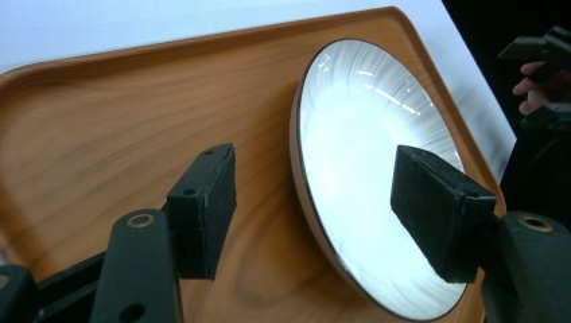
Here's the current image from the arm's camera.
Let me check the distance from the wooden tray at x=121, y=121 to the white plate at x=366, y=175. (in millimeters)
158 mm
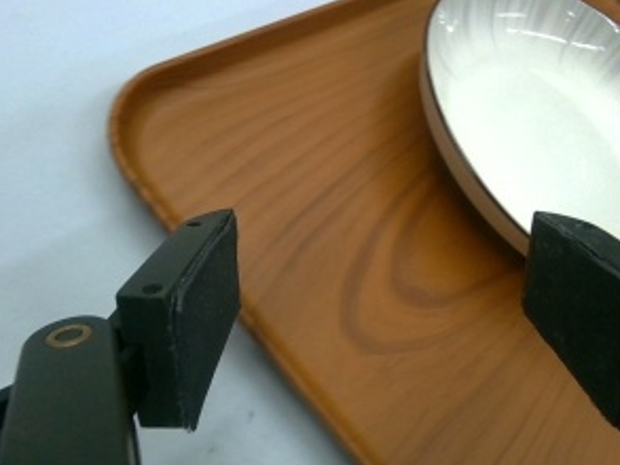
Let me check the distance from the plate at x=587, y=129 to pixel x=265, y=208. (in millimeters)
192 mm
